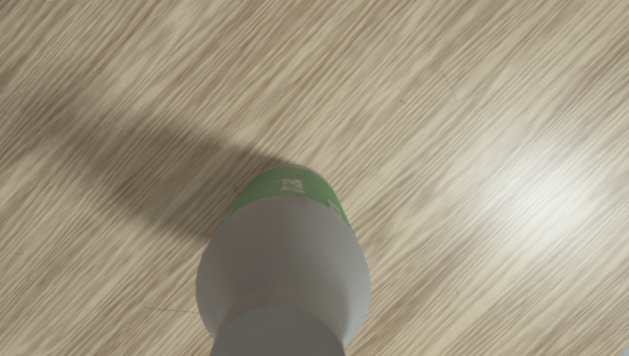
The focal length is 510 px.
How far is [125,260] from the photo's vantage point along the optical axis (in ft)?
0.895

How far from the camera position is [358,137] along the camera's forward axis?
0.881ft

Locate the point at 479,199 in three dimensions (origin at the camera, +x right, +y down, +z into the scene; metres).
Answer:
(0.088, 0.012, 0.275)

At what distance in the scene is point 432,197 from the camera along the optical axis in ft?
0.899

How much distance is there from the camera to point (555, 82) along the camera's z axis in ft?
0.880

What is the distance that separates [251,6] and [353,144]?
0.087 m

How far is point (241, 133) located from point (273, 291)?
16.1 cm

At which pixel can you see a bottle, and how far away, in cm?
(281, 325), 10.7 cm

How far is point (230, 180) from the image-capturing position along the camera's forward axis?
10.59 inches

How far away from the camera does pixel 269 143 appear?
0.876 ft

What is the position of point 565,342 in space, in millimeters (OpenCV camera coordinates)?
(140, 92, 288)

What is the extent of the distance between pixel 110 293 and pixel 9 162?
8.7 centimetres

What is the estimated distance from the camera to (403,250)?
277 millimetres

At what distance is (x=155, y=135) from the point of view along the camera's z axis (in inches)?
10.41

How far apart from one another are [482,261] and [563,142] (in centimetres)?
7.6
